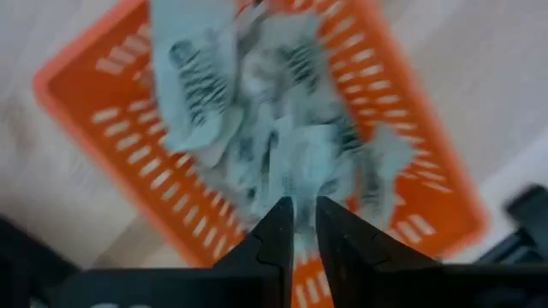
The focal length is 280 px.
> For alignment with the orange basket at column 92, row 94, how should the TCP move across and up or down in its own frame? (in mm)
Move the gripper 81 millimeters to the left and 42 millimeters up.
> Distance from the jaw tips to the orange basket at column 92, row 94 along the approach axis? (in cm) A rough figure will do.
1 centimeter in the pointing direction.
